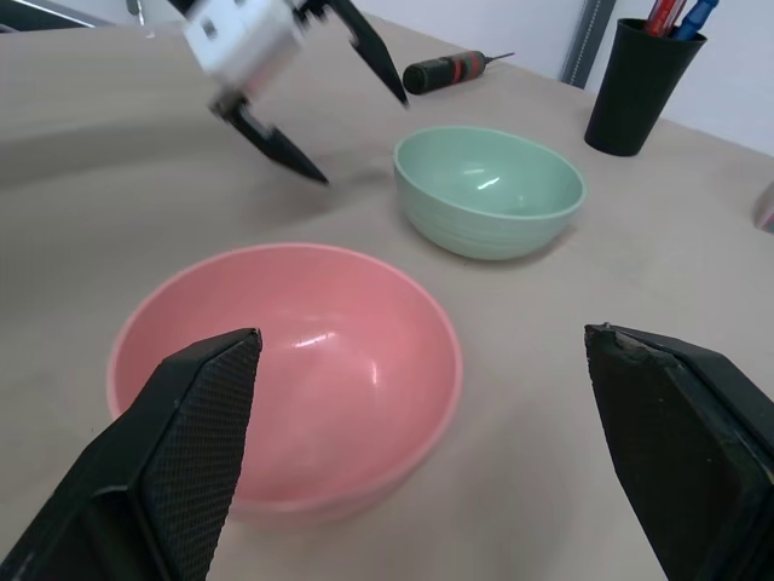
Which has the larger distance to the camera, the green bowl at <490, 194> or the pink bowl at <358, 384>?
the green bowl
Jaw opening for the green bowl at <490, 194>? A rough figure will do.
12 cm
